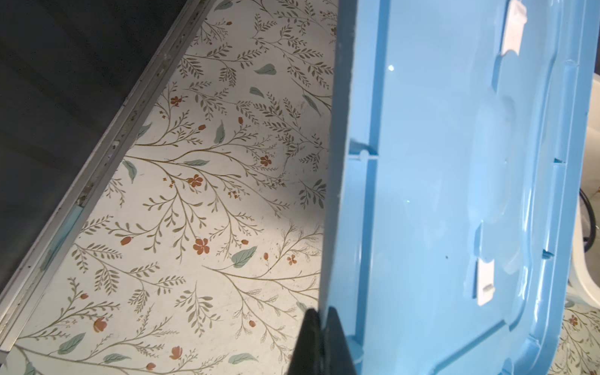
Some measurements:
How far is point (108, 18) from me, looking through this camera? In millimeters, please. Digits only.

302

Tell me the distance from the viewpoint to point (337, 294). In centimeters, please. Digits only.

9.1

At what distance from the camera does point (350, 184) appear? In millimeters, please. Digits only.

89

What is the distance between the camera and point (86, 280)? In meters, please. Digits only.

0.291

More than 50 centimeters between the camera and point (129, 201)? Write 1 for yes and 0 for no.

0

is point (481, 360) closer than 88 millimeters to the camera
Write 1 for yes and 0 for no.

0

